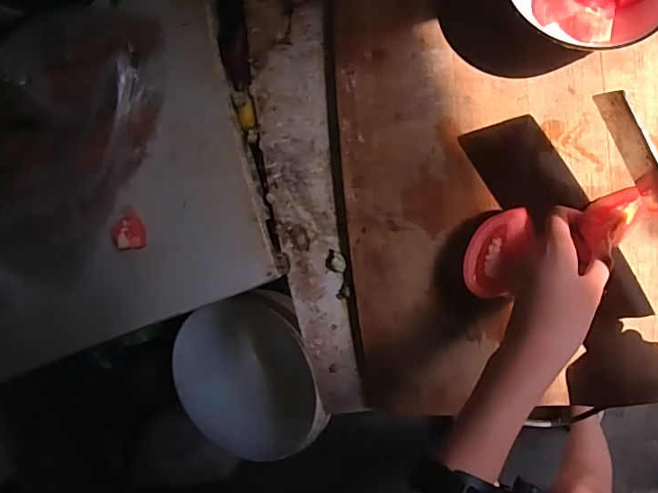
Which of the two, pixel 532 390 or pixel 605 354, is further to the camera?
pixel 605 354

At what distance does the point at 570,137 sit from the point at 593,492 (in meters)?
0.522

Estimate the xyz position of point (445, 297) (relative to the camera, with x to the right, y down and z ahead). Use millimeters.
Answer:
(101, 45, 476)

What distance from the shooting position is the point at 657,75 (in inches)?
15.36

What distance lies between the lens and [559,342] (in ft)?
1.114

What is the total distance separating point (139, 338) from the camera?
1677mm

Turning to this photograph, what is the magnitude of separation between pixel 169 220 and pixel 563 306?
38.2 centimetres

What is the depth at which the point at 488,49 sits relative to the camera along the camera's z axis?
0.434m

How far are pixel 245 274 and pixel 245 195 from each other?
0.072 m

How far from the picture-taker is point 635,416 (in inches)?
47.09

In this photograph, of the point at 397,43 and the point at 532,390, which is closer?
the point at 532,390

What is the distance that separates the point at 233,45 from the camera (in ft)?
1.820

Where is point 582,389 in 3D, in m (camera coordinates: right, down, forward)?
(0.222, 0.130, 0.446)

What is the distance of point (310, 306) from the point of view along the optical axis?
55.0 centimetres

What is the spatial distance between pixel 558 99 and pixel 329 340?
31.4cm

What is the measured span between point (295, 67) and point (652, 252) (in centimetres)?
37.6

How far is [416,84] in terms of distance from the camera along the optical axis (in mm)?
460

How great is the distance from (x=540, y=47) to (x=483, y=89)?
2.39 inches

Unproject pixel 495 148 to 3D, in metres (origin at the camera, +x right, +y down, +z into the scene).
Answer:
(0.137, -0.083, 0.443)

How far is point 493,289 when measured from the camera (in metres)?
0.421
